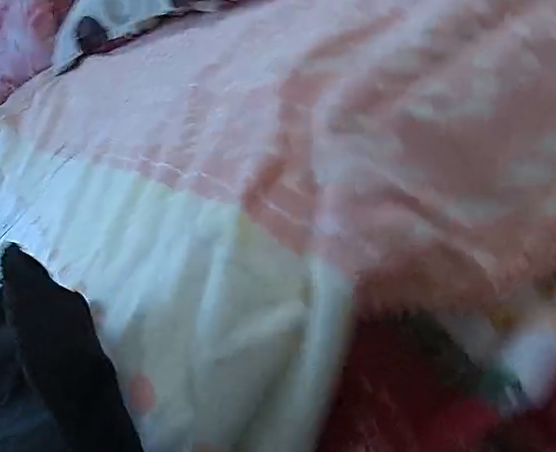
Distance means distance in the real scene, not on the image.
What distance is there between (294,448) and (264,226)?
2.65 inches

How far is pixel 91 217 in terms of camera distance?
27.9 centimetres

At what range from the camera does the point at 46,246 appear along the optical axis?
297mm

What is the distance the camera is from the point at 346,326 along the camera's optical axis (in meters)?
0.125

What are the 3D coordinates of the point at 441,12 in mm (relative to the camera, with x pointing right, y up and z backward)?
(78, 101, -210)

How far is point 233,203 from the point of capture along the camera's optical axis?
0.570ft

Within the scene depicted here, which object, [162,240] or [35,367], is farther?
[162,240]

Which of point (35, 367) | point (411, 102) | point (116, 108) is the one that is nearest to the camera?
point (35, 367)

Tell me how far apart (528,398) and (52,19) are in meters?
1.157

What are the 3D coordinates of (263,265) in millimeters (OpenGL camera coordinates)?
(-4, -11, -147)

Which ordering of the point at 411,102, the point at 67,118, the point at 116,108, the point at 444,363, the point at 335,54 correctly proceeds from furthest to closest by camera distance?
the point at 67,118 > the point at 116,108 > the point at 335,54 > the point at 411,102 > the point at 444,363

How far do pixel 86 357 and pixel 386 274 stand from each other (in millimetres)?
92

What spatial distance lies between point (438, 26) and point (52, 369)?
0.202 m

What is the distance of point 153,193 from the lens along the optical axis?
242 millimetres

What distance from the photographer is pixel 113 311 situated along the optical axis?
0.596 feet

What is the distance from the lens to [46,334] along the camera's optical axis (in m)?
0.135

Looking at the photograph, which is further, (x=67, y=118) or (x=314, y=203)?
(x=67, y=118)

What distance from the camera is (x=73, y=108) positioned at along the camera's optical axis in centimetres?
64.2

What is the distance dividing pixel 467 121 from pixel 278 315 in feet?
0.331

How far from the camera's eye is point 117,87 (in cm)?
58.2

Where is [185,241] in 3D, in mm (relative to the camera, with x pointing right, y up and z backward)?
(-33, -5, -179)

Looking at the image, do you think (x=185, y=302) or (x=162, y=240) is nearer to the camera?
(x=185, y=302)

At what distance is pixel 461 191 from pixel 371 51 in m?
0.077
